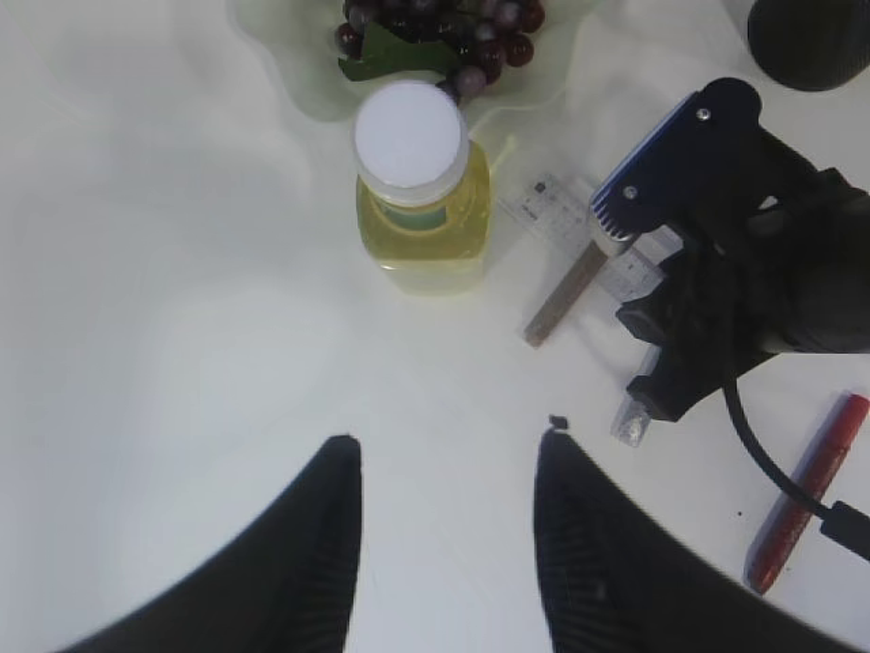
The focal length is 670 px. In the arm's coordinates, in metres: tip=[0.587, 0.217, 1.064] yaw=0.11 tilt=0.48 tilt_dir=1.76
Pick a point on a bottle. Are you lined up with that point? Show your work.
Bottle: at (424, 200)
Going straight down, the gripper lands at: (462, 409)
Offset right in the image ≈ -0.011 m
Offset up in the image ≈ 0.082 m
Image right, in the arm's axes = (cos(yaw), sin(yaw)) = (cos(0.11), sin(0.11)) = (0.994, 0.110)
Image up, in the arm's axes = (-sin(yaw), cos(yaw)) = (-0.110, 0.994)
Move = offset right × image right + offset up × image up = -0.011 × (0.994, 0.110) + 0.082 × (-0.110, 0.994) = (-0.020, 0.080) m
New position = tip + move = (0.587, 0.217) + (-0.020, 0.080) = (0.567, 0.297) m
Distance to move = √((-0.020)² + 0.080²) = 0.082 m
Lined up (within 0.02 m)? 0.082 ≥ 0.02, so no
